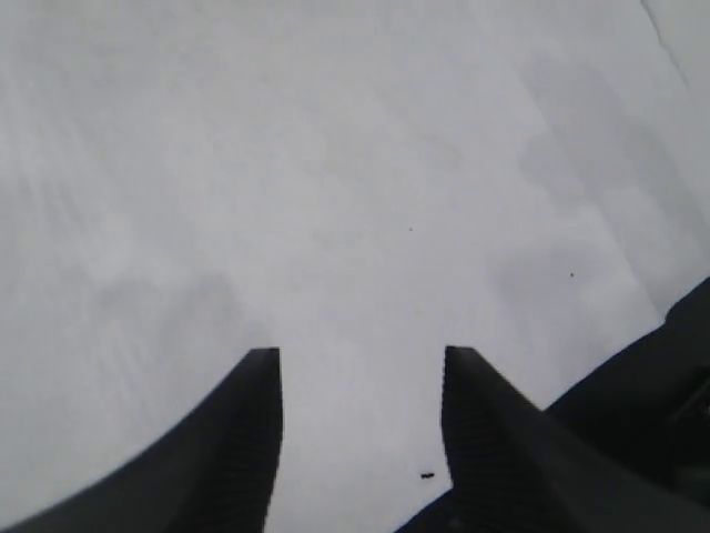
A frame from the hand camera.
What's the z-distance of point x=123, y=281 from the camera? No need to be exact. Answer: About 10 inches
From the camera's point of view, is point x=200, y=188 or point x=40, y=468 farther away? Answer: Point x=200, y=188
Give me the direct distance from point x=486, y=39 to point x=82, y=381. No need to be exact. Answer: About 17 inches
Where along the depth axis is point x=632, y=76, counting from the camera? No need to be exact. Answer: About 24 inches
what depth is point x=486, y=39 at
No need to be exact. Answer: About 19 inches
